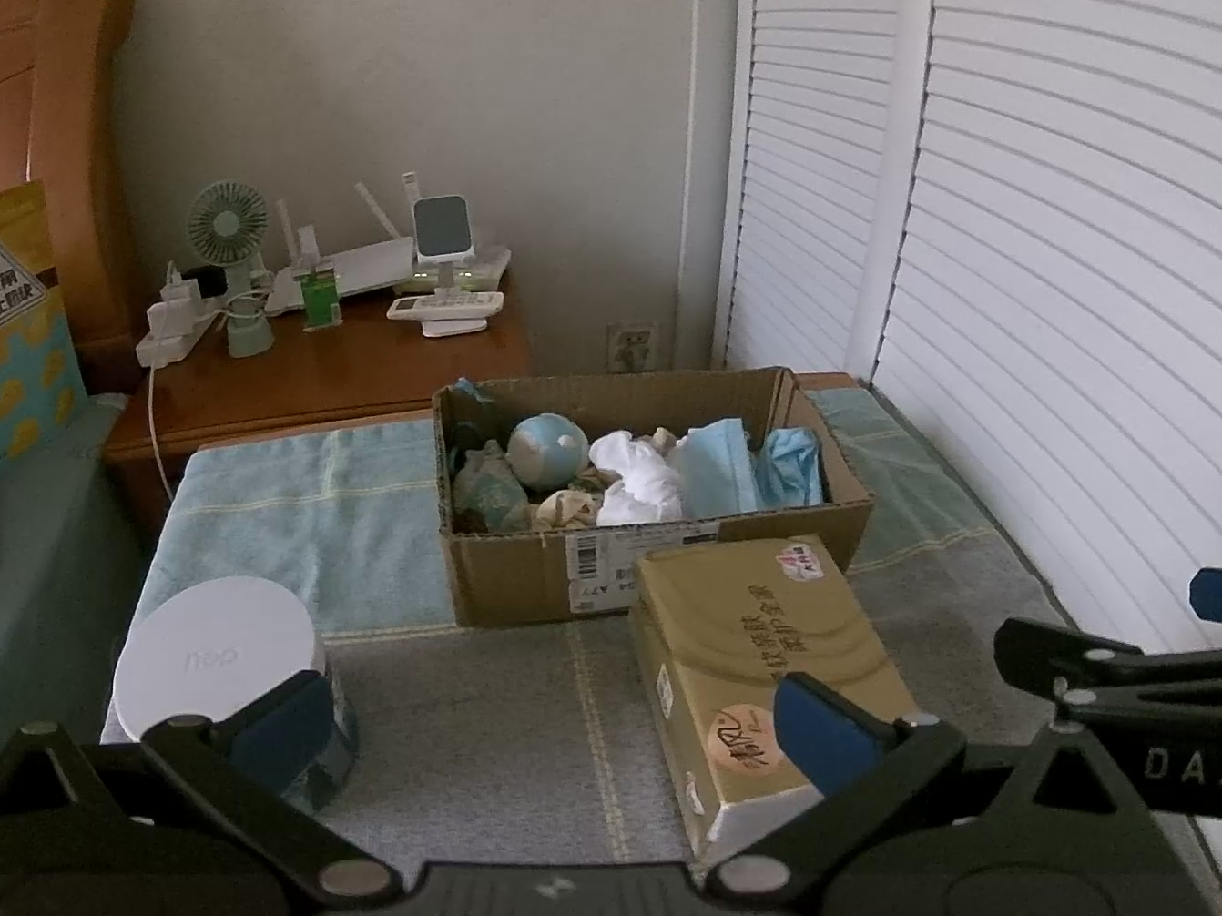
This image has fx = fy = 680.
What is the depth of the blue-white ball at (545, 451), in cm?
39.6
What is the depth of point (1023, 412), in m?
0.382
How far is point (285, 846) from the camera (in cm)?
6.3
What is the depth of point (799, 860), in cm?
6.1
